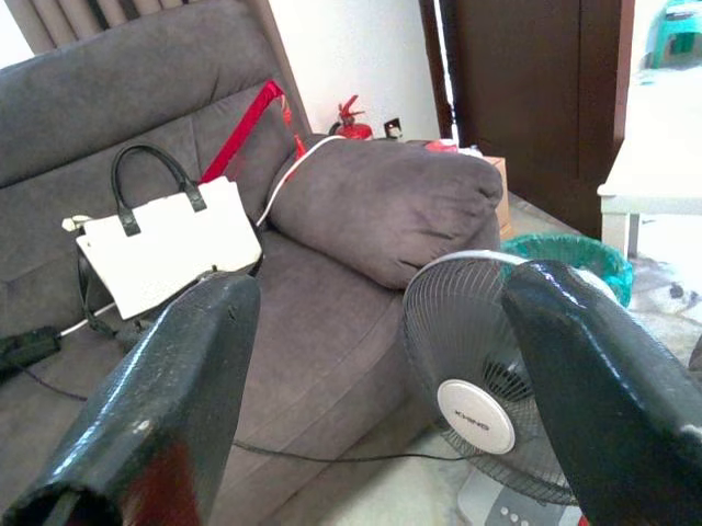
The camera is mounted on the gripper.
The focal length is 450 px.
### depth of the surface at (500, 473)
55.3 cm

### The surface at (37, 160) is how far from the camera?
87.7 cm

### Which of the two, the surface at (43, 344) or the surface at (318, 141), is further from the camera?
The surface at (318, 141)

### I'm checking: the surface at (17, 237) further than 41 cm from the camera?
Yep

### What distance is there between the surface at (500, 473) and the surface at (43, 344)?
78.2 cm

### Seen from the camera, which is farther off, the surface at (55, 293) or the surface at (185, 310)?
The surface at (55, 293)

